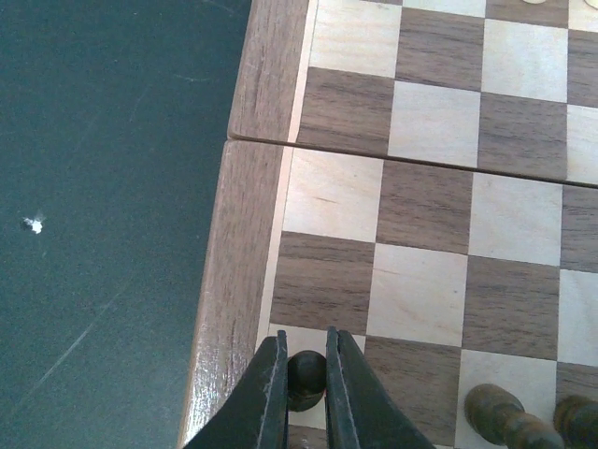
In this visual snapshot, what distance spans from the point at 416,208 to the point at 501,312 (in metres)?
0.04

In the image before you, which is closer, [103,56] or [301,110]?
[301,110]

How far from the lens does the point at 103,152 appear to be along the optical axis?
149 mm

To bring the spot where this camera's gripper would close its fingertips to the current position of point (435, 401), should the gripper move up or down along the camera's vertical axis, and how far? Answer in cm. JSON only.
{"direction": "down", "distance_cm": 2.1}

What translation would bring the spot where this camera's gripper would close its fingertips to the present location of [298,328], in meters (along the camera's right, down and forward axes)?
(-0.002, -0.001, 0.020)

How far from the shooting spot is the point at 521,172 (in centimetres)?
12.3

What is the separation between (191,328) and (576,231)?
0.14 m

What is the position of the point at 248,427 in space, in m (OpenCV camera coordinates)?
(-0.007, 0.029, 0.053)

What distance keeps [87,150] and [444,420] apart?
165mm

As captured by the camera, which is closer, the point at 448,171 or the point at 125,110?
the point at 448,171

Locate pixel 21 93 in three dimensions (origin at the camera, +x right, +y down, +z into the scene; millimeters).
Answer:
(-116, -56, 153)

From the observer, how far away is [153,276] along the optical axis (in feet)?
0.47

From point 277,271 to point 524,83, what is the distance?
10.9cm

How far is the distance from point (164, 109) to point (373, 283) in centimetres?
11.0

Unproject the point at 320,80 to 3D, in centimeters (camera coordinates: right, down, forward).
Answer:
(0.9, -5.1, 12.7)

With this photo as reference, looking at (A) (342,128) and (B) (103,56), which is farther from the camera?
(B) (103,56)

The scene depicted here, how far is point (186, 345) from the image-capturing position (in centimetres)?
13.8

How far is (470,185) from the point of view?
4.81 inches

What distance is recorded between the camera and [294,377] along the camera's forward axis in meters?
0.09

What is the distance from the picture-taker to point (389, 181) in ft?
0.40

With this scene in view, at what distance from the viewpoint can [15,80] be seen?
154mm

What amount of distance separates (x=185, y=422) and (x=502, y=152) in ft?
0.45

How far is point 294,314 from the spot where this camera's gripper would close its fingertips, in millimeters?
21

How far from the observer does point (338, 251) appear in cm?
11.9

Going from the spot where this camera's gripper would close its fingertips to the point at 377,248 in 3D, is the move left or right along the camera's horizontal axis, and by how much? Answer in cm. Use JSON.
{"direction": "right", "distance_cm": 2.4}
